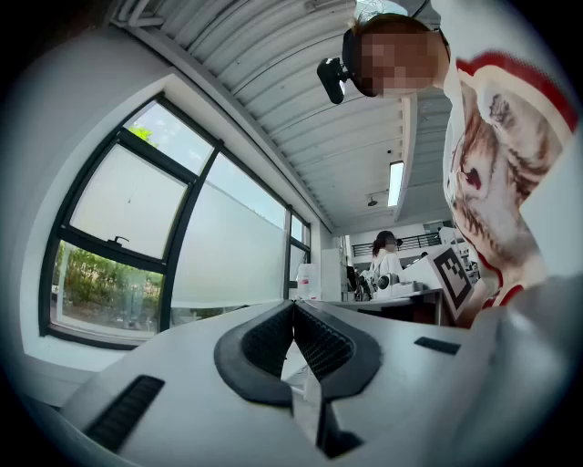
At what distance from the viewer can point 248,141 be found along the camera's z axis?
146.5 centimetres

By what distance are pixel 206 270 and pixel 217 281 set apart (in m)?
0.167

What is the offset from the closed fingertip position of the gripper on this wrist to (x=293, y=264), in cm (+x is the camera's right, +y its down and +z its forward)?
(3.8, 55.7, 249.2)

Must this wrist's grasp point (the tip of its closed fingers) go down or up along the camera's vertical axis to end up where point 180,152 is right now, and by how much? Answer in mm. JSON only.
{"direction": "up", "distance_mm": 841}

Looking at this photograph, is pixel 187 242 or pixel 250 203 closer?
pixel 187 242

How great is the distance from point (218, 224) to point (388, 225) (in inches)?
163.01

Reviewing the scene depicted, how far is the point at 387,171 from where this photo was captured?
2064 millimetres

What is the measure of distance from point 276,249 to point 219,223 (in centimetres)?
106.4

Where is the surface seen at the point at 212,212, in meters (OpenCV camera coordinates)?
(-0.833, -0.205, 1.337)

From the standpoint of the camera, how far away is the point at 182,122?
3.327ft

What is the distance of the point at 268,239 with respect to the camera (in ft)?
6.854

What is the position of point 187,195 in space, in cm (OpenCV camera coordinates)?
(-94.7, -33.4, 105.7)

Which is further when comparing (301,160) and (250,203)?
(301,160)

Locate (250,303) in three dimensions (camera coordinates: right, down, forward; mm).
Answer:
(-504, 886, 1570)

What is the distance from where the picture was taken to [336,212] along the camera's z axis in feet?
11.580

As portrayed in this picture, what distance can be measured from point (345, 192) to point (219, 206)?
7.999ft

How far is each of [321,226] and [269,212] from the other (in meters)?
1.646

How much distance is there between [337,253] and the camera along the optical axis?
2792 mm

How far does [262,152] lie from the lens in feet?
5.554

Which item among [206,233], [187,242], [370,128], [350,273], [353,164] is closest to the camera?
[187,242]

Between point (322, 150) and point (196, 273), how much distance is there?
7.321ft

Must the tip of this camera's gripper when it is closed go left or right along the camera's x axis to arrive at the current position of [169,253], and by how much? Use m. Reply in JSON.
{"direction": "left", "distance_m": 0.950}

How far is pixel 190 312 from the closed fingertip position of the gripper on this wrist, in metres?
1.393

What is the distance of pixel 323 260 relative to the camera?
2887 mm

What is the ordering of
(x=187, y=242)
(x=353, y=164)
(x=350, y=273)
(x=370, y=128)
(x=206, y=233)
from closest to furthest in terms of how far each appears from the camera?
(x=187, y=242), (x=206, y=233), (x=370, y=128), (x=353, y=164), (x=350, y=273)

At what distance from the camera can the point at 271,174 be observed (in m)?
1.994

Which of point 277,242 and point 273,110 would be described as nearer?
point 273,110
